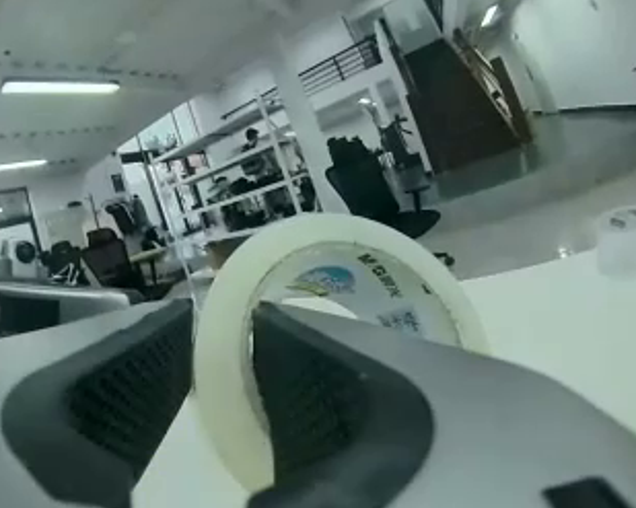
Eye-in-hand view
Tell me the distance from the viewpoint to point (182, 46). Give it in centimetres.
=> 240.8 centimetres.
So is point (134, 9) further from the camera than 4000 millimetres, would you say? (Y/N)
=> N.
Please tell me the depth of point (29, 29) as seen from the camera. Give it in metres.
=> 1.146 metres.
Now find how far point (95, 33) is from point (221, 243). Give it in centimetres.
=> 264.1 centimetres.
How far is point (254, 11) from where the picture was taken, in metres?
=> 2.319 metres.
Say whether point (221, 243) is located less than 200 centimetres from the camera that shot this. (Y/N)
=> N.
